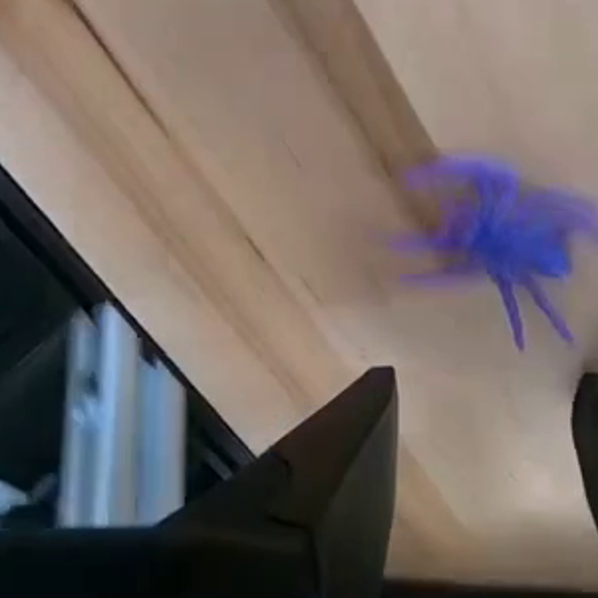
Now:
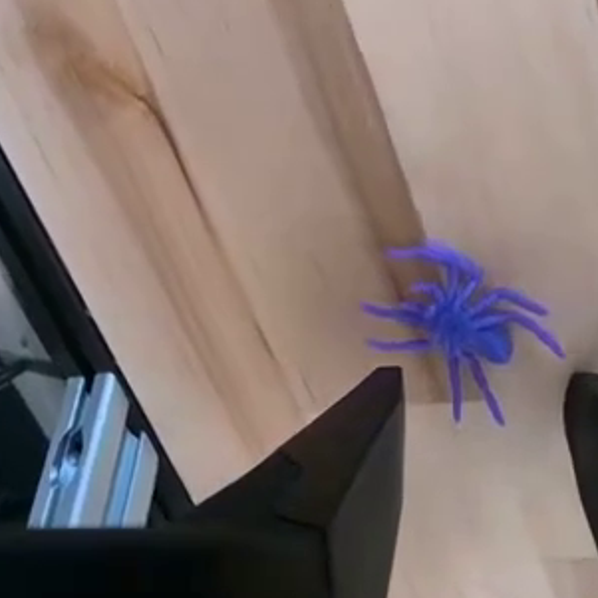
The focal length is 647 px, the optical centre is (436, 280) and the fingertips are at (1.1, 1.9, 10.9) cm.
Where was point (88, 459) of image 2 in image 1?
[108, 397]
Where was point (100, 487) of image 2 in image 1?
[126, 424]
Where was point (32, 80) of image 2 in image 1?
out of view
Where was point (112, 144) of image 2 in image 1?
[21, 33]
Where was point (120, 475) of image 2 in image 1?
[144, 407]
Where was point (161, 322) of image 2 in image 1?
[141, 241]
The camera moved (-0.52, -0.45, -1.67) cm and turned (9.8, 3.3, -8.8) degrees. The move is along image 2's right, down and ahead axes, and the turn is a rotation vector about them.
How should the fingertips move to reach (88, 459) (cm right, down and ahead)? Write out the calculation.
In image 1: (108, 397)
Lens distortion: small
Corrected for the turn = (108, 397) rotated by (-9.8, -3.3, 8.8) degrees = (21, 462)
Shift in x = 21 - 88 = -67 px
Pixels from centre = 21 - 436 = -415 px
Depth = (focal length * move right - pixels from centre * move ahead) / shift = (647 * (-0.52) - (-415) * (-1.67)) / (-67) = (-336.44 - 693.05) / (-67) = -1029.49 / (-67) = 15.4 cm
Right of the camera = (x - centre x) * depth / focal length = (88 - 436) * 15.4 / 647 = -8.3 cm
Down from the camera = (y - centre y) * depth / focal length = (459 - 280) * 15.4 / 647 = 4.3 cm
From the fingertips = (right, down, depth) - fingertips = (-8.3, 4.3, 15.4) - (1.1, 1.9, 10.9) = (-9.4, 2.4, 4.5) cm
If I closed now, would that point be between the fingertips? no
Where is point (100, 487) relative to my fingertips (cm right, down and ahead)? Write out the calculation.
In image 1: (126, 424)
Lens distortion: small
Corrected for the turn = (126, 424) rotated by (-9.8, -3.3, 8.8) degrees = (33, 495)
Shift in x = 33 - 100 = -67 px
Pixels from centre = 33 - 436 = -403 px
Depth = (focal length * move right - pixels from centre * move ahead) / shift = (647 * (-0.52) - (-403) * (-1.67)) / (-67) = (-336.44 - 673.01) / (-67) = -1009.45 / (-67) = 15.1 cm
Right of the camera = (x - centre x) * depth / focal length = (100 - 436) * 15.1 / 647 = -7.8 cm
Down from the camera = (y - centre y) * depth / focal length = (487 - 280) * 15.1 / 647 = 4.8 cm
From the fingertips = (right, down, depth) - fingertips = (-7.8, 4.8, 15.1) - (1.1, 1.9, 10.9) = (-8.9, 2.9, 4.2) cm
If I closed now, would that point be between the fingertips? no
